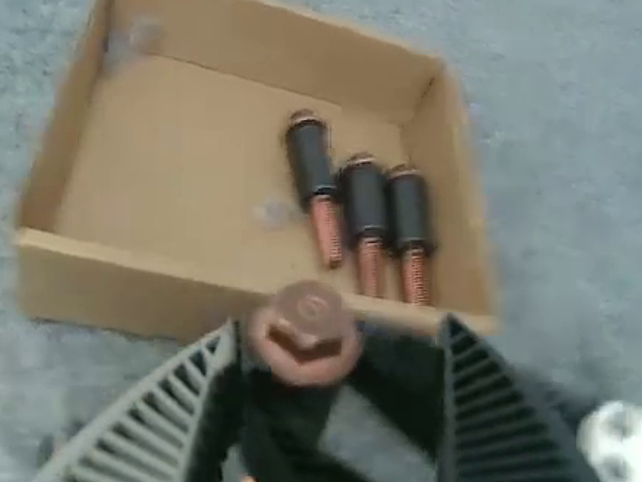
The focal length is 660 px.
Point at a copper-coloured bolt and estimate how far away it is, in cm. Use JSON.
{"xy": [307, 132], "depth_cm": 31.6}
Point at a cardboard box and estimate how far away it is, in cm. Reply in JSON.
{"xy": [144, 236], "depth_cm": 27.0}
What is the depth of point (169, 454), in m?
0.098
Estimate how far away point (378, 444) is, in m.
0.238
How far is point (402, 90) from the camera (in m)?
0.353
